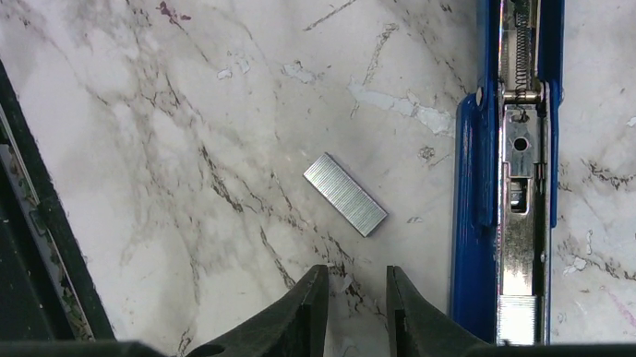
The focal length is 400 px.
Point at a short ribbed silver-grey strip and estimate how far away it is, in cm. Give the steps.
Pixel: (326, 175)
Edge pixels: (313, 163), (376, 226)
Apparent size = sqrt((376 - 313)**2 + (226 - 163)**2) = 89 px
Actual size ~ 3.4 cm
Depth = focal length * actual size / apparent size = 400 * 3.4 / 89 = 15.3 cm
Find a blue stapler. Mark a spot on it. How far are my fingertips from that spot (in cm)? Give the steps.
Where the fingertips would meet: pixel (359, 274), depth ~ 14.9 cm
Blue stapler: pixel (508, 115), depth ~ 12.3 cm
Ahead = object depth - fingertip depth = 12.3 - 14.9 = -2.6 cm
Right of the fingertips ~ 4.7 cm
Down from the fingertips ~ -5.2 cm
Straight-line distance = sqrt(ahead**2 + right**2 + down**2) = sqrt((-2.6)**2 + 4.7**2 + (-5.2)**2) = 7.5 cm
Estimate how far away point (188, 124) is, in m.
0.159
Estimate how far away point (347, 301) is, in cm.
15.5
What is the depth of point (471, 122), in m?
0.138
